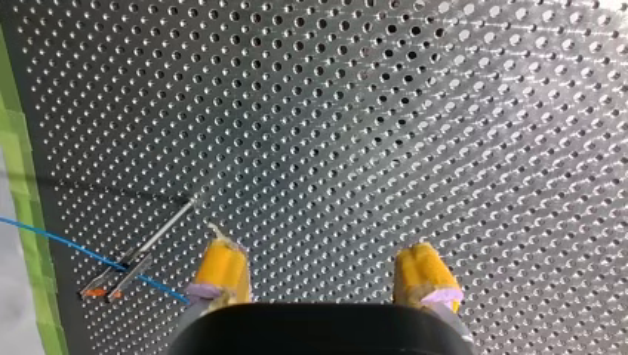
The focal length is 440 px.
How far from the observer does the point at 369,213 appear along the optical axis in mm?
464

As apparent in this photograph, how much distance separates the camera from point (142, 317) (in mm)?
601

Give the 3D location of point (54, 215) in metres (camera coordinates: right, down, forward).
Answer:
(-0.324, 0.031, 0.555)

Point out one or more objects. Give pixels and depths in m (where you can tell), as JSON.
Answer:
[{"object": "post", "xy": [176, 216], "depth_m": 0.468}, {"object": "clip", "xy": [111, 284]}]

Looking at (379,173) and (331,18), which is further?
(379,173)

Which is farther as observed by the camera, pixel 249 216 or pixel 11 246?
pixel 11 246

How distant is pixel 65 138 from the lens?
0.50 meters

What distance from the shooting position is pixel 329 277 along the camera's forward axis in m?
0.51

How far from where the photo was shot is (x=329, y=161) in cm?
44.3

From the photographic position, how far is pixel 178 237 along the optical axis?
52.7 cm

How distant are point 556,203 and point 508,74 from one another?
0.13 meters

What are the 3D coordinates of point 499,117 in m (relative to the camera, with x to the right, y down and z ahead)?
(0.160, -0.063, 0.389)

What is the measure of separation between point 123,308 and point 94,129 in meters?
0.25

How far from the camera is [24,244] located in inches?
23.24

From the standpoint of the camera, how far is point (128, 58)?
441 mm

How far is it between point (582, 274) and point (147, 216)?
0.47 m

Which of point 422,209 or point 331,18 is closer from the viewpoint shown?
point 331,18

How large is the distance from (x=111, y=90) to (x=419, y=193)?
0.33 m
